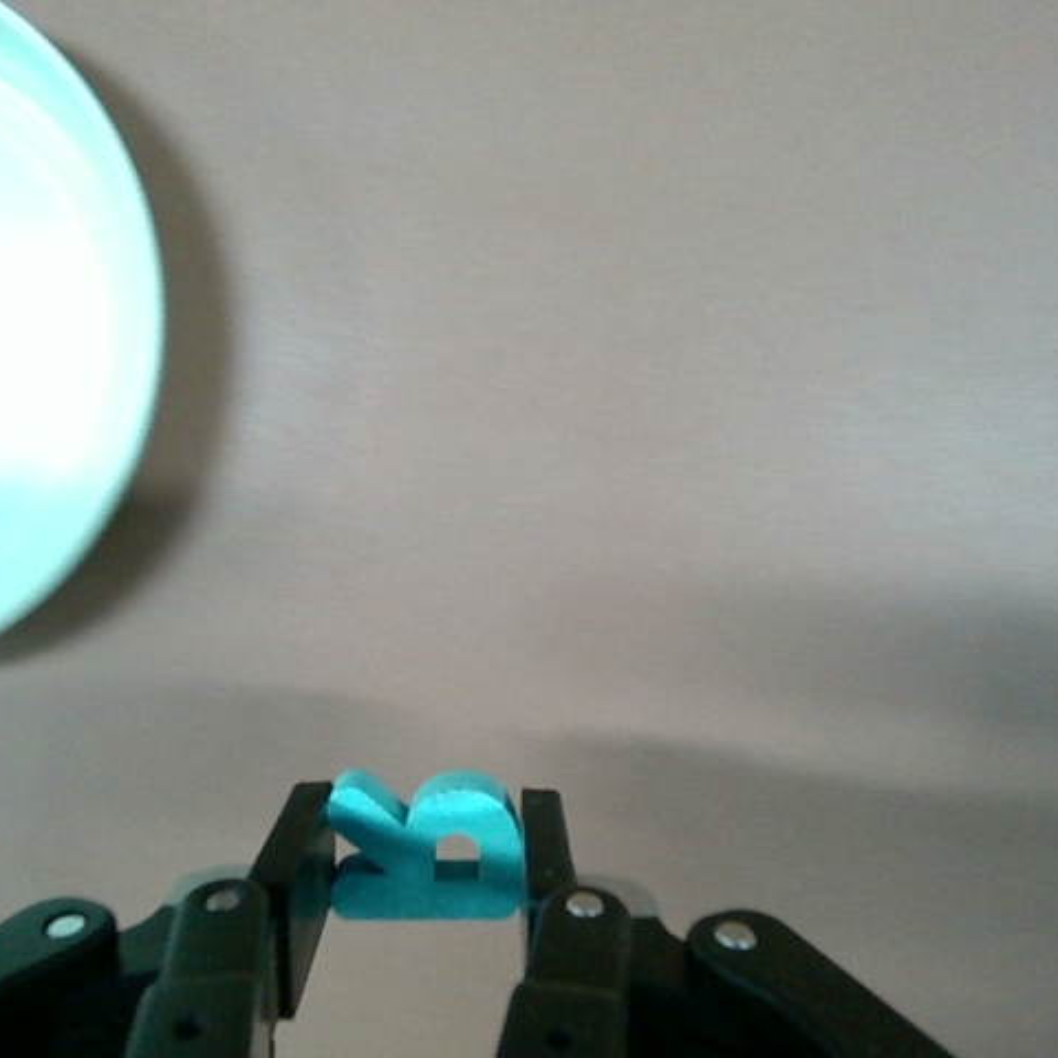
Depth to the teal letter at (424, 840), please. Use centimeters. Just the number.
14.5

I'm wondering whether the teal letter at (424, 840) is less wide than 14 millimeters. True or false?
False.

